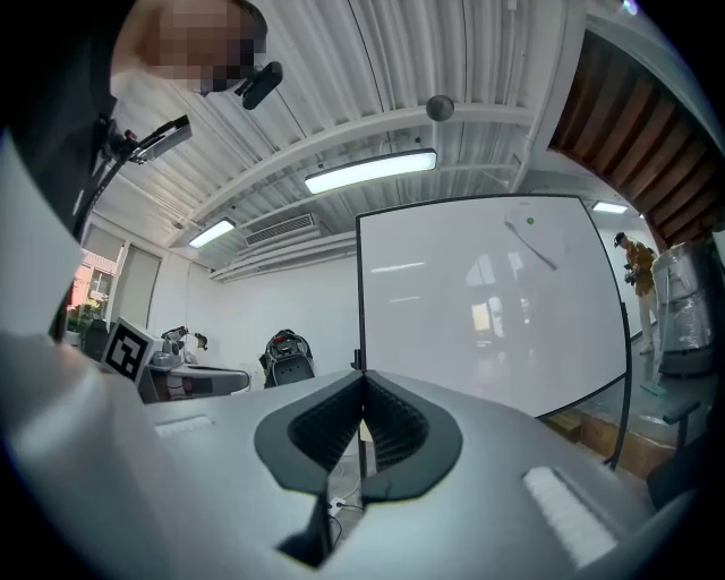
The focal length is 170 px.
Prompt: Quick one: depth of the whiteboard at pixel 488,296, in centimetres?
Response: 51.4 cm.

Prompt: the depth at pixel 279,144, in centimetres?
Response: 128.4 cm.

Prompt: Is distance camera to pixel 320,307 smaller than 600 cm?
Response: Yes.

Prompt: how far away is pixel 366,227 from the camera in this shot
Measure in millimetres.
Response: 716 mm.

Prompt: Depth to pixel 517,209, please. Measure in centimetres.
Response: 54.6 cm.

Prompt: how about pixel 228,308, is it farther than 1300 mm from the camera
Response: Yes.

